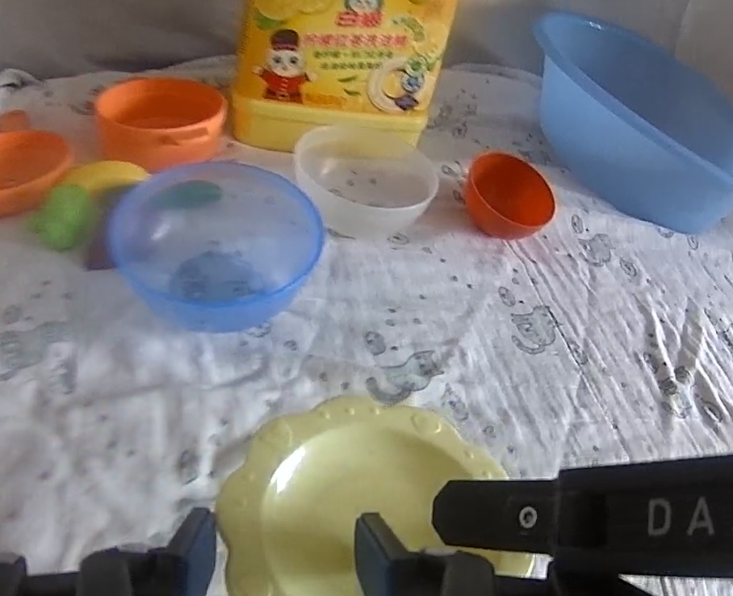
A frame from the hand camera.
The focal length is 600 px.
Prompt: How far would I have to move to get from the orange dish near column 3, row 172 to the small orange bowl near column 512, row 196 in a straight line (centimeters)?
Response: 35.8

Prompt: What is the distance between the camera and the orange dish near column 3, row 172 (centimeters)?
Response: 35.4

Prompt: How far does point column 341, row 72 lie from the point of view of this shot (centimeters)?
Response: 40.3

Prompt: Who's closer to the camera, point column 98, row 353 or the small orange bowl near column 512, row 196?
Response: point column 98, row 353

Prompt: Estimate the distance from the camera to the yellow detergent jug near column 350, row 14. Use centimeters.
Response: 37.5

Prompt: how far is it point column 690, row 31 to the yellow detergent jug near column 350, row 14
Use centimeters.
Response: 44.6

